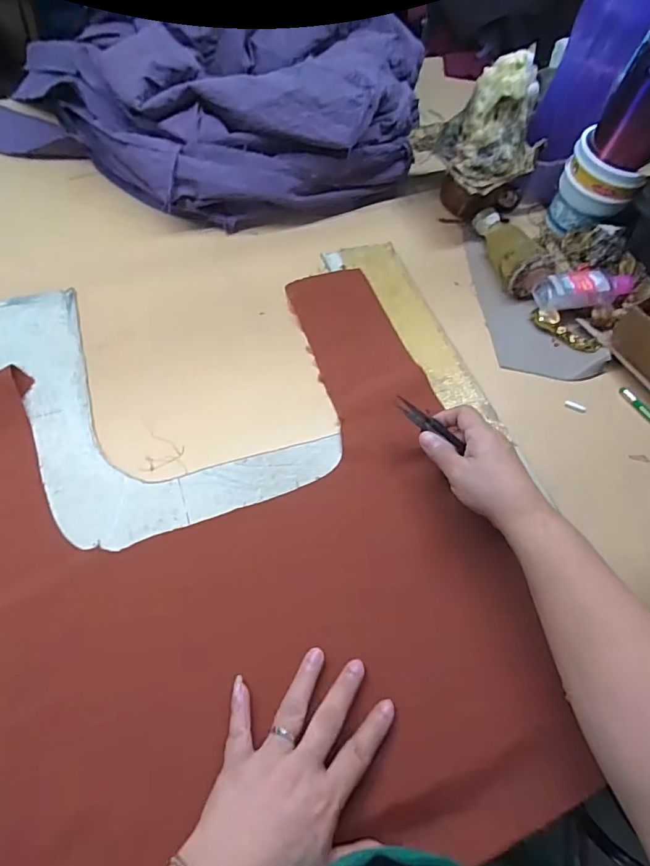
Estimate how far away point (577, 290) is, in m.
0.556
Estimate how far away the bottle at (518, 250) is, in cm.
60.2
